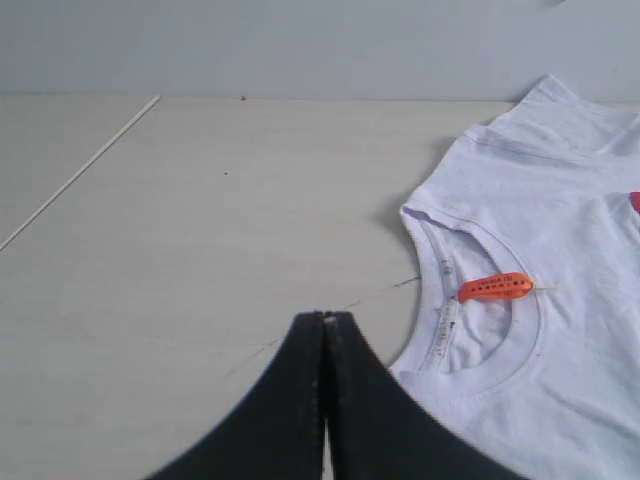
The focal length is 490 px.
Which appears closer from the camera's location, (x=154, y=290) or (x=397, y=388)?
(x=397, y=388)

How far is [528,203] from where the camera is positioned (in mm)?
455

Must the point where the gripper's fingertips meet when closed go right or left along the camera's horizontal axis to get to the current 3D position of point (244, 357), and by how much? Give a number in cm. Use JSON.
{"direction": "left", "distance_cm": 5.1}

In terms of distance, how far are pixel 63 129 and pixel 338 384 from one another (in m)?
0.664

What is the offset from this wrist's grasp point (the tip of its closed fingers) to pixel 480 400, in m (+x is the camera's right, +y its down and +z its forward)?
(0.094, 0.076, 0.172)

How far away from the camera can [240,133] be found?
61.2 centimetres

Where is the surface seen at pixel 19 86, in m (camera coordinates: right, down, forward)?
(-0.446, -0.196, 0.744)

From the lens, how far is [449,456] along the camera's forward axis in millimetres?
62

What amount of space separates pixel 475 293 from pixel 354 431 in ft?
0.988

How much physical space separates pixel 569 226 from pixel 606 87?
30.3cm

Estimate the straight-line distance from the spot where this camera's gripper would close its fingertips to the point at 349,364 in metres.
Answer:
0.031

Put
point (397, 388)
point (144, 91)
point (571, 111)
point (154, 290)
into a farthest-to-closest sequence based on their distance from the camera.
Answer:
1. point (144, 91)
2. point (571, 111)
3. point (154, 290)
4. point (397, 388)

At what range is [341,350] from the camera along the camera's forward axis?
95 mm

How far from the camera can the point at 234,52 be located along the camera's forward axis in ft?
2.173

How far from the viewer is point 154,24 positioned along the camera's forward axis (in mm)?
653

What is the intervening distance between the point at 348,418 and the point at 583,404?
0.274 m

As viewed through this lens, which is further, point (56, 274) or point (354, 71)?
point (354, 71)

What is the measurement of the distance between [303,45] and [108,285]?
0.401 meters

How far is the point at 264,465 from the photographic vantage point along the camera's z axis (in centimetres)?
6.0

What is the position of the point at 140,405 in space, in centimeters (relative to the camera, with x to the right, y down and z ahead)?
(-10.9, 11.5, 30.5)

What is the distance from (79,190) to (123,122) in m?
0.168

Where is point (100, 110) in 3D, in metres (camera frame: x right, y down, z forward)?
(-0.301, -0.149, 0.687)

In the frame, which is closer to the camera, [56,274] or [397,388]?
[397,388]

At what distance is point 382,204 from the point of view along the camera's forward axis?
0.468 meters

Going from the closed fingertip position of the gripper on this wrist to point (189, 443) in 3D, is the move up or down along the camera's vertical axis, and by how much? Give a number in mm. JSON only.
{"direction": "down", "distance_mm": 97}

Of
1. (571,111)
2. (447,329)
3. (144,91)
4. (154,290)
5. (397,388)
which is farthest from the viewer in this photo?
(144,91)

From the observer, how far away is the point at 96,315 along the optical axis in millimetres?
369
